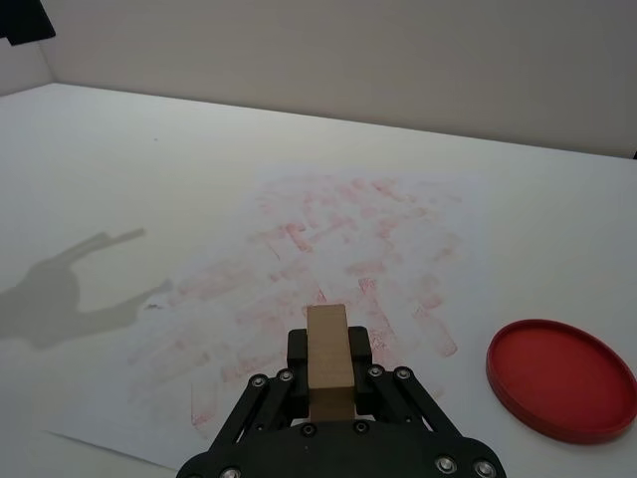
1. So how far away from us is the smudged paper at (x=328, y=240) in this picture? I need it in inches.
about 11.4 inches
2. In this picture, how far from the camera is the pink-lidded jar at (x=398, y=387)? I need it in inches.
I don't see a pink-lidded jar.
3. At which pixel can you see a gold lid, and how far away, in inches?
This image doesn't seem to have a gold lid in it.
